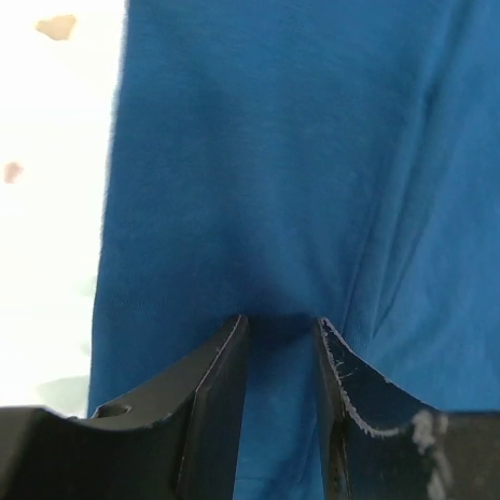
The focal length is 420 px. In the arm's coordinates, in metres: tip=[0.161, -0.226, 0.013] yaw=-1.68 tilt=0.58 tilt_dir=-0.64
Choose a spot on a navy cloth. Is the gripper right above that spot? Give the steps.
Navy cloth: at (394, 166)
Where the gripper would land: (273, 316)
Gap right in the image: about 0.047 m
Gap up in the image: about 0.052 m
Image right, in the arm's axes = (cos(yaw), sin(yaw)) = (cos(-1.68), sin(-1.68)) = (-0.109, -0.994)
Image up, in the arm's axes = (-sin(yaw), cos(yaw)) = (0.994, -0.109)
Move = gap right * image right + gap up * image up = 0.047 * (-0.109, -0.994) + 0.052 * (0.994, -0.109) = (0.047, -0.052) m
New position = tip + move = (0.161, -0.226) + (0.047, -0.052) = (0.208, -0.278) m
Distance to move = sqrt(0.047^2 + (-0.052)^2) = 0.070 m
Lined up (within 0.02 m)? 0.070 >= 0.02, so no
